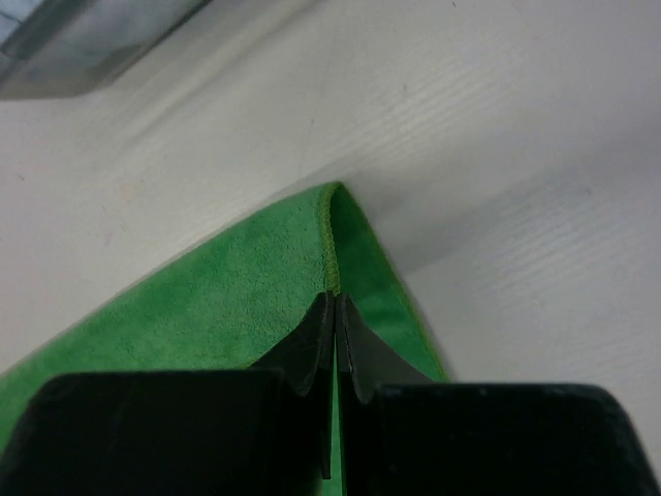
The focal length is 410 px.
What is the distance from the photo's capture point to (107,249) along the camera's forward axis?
10.23 inches

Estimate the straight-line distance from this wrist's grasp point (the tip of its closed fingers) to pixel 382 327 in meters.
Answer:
0.080

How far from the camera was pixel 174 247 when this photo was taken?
0.810ft

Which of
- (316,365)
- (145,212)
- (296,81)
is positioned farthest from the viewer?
(145,212)

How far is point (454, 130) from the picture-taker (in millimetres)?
192

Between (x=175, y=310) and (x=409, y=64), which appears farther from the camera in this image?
(x=175, y=310)

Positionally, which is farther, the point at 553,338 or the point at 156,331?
the point at 156,331

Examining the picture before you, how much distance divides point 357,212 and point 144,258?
14.1 centimetres

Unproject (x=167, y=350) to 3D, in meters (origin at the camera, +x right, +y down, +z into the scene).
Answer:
(-0.109, 0.061, 0.258)

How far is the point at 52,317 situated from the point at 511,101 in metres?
0.323

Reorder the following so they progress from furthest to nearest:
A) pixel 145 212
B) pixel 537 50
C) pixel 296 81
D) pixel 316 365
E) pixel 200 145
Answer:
pixel 145 212 > pixel 200 145 > pixel 296 81 > pixel 537 50 > pixel 316 365

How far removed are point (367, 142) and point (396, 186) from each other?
26 mm

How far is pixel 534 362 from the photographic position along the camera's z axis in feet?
0.689

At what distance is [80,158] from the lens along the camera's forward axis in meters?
0.248

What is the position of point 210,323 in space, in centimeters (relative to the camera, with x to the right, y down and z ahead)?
(-7.8, 4.2, 24.5)

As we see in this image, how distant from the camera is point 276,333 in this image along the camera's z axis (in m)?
0.231

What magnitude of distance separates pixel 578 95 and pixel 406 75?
76mm

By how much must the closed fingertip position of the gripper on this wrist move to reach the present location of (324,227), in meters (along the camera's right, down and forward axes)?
(-0.006, -0.031, 0.052)

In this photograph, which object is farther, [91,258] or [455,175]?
[91,258]

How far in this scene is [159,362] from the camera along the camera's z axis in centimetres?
26.2

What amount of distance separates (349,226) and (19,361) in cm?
28.4

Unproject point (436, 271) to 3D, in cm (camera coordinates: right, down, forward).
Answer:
(5.1, 0.9, 21.1)

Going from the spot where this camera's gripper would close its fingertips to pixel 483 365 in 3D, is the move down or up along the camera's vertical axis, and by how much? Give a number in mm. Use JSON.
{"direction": "down", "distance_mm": 42}

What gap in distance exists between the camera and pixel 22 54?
136 mm

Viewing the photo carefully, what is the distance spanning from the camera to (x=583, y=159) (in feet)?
0.596

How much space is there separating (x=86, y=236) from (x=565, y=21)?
289 mm

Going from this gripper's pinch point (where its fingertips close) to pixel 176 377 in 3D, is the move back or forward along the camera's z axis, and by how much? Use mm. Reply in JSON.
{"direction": "back", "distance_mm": 116}
